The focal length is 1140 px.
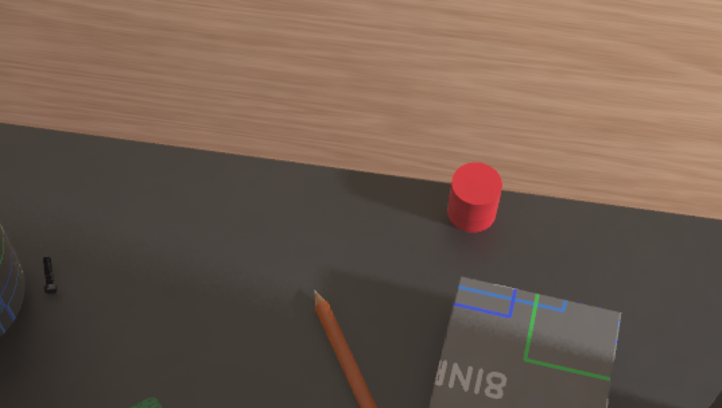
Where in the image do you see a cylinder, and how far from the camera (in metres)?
[474, 197], 0.574 metres

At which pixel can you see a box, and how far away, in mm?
(524, 375), 519 mm

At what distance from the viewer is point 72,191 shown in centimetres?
60.4

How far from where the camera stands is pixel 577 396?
20.22 inches

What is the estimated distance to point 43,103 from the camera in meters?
0.963

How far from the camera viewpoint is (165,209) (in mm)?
599

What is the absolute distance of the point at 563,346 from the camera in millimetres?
527

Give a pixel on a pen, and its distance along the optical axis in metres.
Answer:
(352, 370), 0.545 metres

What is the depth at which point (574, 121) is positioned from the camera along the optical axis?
87.7 cm
